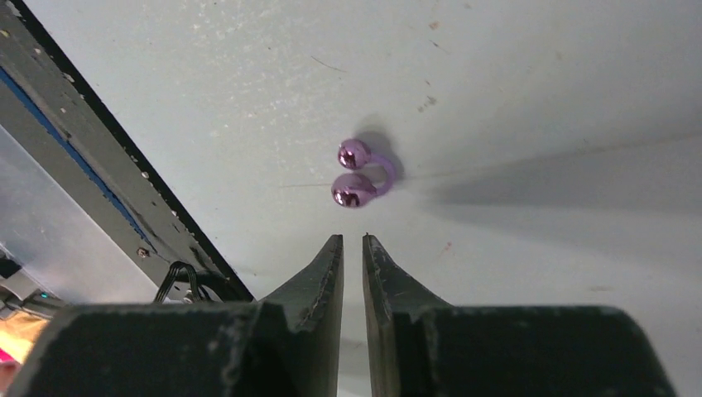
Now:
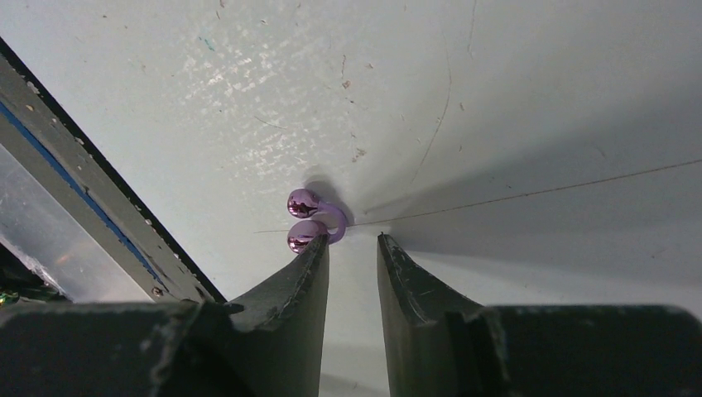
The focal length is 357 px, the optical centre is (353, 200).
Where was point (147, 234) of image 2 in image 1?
[141, 189]
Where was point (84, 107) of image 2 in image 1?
[82, 37]
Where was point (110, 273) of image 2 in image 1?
[81, 233]
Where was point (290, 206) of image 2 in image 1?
[341, 156]
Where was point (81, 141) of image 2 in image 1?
[71, 78]
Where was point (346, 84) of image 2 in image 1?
[434, 25]
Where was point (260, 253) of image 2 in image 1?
[280, 210]
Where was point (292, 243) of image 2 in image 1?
[338, 195]
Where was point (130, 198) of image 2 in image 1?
[126, 147]
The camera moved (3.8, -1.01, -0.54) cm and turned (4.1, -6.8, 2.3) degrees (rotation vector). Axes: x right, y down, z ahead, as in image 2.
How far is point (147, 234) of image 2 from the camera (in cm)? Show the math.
In image 1: (141, 189)
Lens distortion: small
With the camera's turn undone = (141, 189) rotated by (-4.1, 6.8, -2.3) degrees = (195, 222)
Disparity in x = 195 - 147 = 48 px
Pixels from centre = 195 - 353 = -158 px
Depth = (focal length × move right - pixels from centre × move ahead) / disparity = (357 × 3.8 - (-158) × (-0.54)) / 48 = (1356.6 - 85.32) / 48 = 1271.28 / 48 = 26.5 cm
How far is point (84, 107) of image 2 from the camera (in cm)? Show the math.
In image 1: (82, 37)
Lens distortion: small
With the camera's turn undone = (82, 37) rotated by (-4.1, 6.8, -2.3) degrees = (145, 87)
Disparity in x = 145 - 84 = 61 px
Pixels from centre = 145 - 353 = -208 px
Depth = (focal length × move right - pixels from centre × move ahead) / disparity = (357 × 3.8 - (-208) × (-0.54)) / 61 = (1356.6 - 112.32) / 61 = 1244.28 / 61 = 20.4 cm
